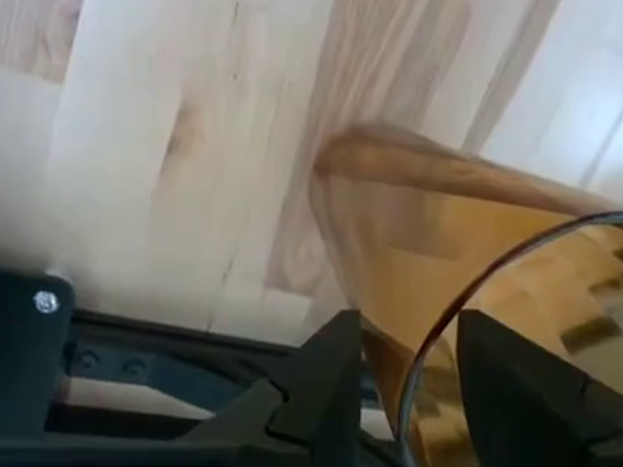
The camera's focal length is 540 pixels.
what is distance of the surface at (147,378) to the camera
The surface at (147,378) appears at a camera distance of 0.265 m.

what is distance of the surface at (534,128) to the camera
The surface at (534,128) appears at a camera distance of 0.274 m.

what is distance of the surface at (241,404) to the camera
The surface at (241,404) appears at a camera distance of 0.068 m.

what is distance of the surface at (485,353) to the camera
The surface at (485,353) appears at a camera distance of 0.085 m.

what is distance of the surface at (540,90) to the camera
The surface at (540,90) appears at a camera distance of 0.266 m.

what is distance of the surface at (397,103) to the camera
The surface at (397,103) appears at a camera distance of 0.253 m.

